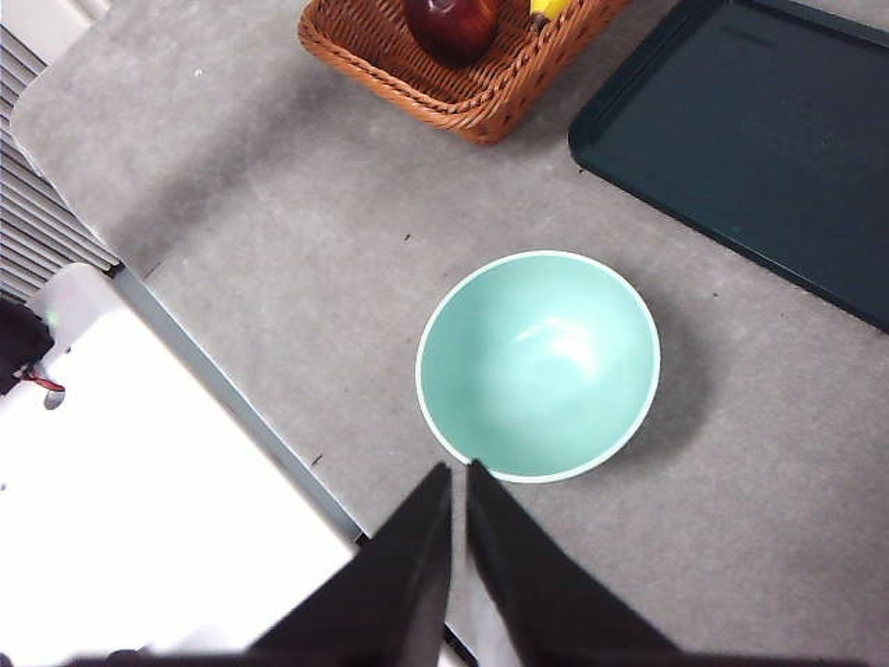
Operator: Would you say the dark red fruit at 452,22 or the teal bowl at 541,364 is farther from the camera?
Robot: It would be the dark red fruit.
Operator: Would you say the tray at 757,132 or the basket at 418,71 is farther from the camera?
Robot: It would be the basket.
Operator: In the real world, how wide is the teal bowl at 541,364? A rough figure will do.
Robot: Maybe 12 centimeters.
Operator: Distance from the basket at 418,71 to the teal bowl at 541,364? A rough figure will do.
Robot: Roughly 26 centimeters in a straight line.
